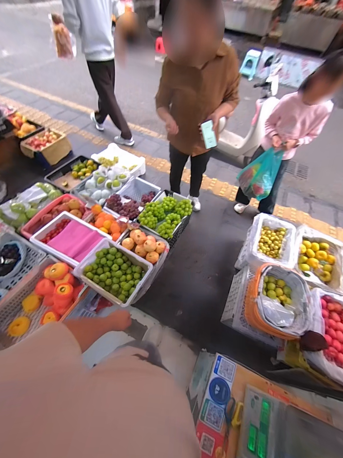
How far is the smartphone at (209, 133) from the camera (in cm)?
114.7
